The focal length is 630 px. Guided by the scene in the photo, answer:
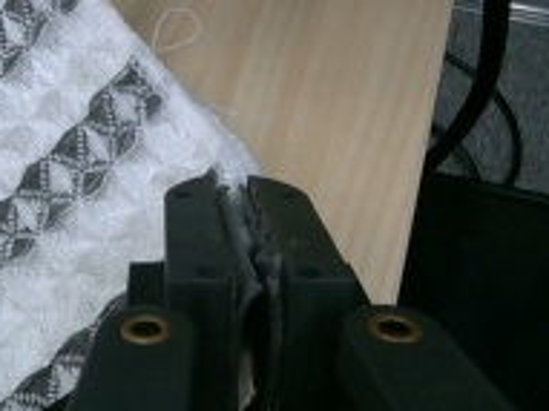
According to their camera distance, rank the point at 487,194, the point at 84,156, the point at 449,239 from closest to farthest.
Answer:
1. the point at 84,156
2. the point at 449,239
3. the point at 487,194

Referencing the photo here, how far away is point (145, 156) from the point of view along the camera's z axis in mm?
129

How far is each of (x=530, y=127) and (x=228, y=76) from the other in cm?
95.3

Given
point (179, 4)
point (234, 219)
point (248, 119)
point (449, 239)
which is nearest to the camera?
point (234, 219)

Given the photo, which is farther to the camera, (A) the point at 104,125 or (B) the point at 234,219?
(A) the point at 104,125

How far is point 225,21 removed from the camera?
177mm

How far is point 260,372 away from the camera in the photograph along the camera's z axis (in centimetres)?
8.5

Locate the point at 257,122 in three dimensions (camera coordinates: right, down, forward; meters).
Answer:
(-0.005, -0.021, 0.159)

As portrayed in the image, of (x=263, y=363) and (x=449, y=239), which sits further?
(x=449, y=239)

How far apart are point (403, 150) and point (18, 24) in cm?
9.9

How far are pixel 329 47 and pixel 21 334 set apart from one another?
0.378ft

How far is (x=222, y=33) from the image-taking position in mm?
175

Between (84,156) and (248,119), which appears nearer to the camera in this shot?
(84,156)

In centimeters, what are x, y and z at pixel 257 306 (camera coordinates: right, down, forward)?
(-0.3, 1.3, 8.4)

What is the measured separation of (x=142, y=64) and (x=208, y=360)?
87 millimetres

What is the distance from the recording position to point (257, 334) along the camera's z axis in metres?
0.085

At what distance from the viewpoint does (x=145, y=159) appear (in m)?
0.129

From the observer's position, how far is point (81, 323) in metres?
0.102

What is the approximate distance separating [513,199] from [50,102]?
0.915 ft

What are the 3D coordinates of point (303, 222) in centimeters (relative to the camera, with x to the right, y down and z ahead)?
(0.4, 0.2, 9.2)

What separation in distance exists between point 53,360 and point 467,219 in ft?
0.871

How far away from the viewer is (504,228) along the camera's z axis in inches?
12.69

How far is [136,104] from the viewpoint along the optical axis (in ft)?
0.450
